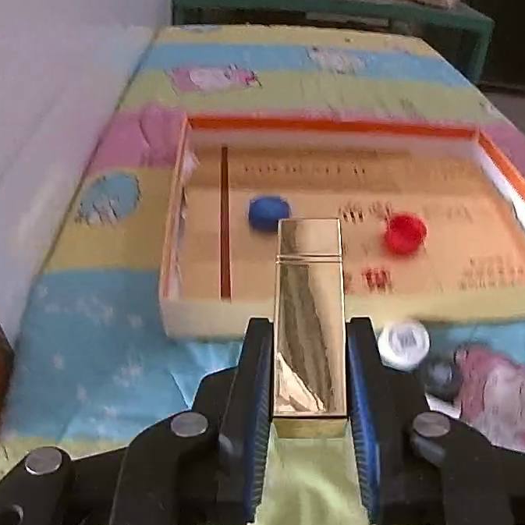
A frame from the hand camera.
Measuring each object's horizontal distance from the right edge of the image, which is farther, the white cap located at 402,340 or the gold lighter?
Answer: The gold lighter.
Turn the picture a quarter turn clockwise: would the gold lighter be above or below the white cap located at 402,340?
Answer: Above.
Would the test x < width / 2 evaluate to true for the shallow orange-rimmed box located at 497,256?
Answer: No.
